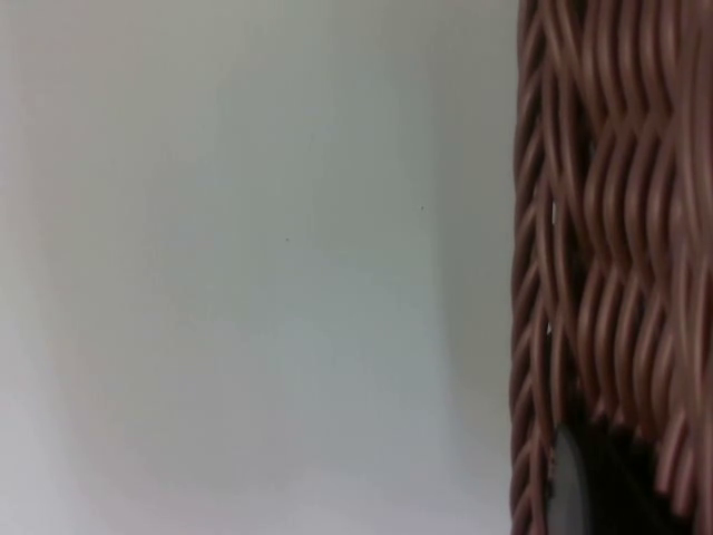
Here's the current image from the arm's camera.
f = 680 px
Question: Compare the depth of pixel [251, 65] and pixel [486, 262]. Which is farther? Answer in a sentence.
Answer: Between pixel [251, 65] and pixel [486, 262], the more distant from the lens is pixel [486, 262].

Question: Camera-to-pixel [340, 401] range? Answer in a sentence.
Answer: The camera is separated from pixel [340, 401] by 27.5 centimetres.

Question: Depth to pixel [270, 299], please. Answer in a sentence.
Answer: The distance between the camera and pixel [270, 299] comes out to 26.1 centimetres.

Question: Checking: how far is pixel [26, 377] from my camera right now? Answer in a sentence.
Answer: The depth at pixel [26, 377] is 22.9 centimetres.

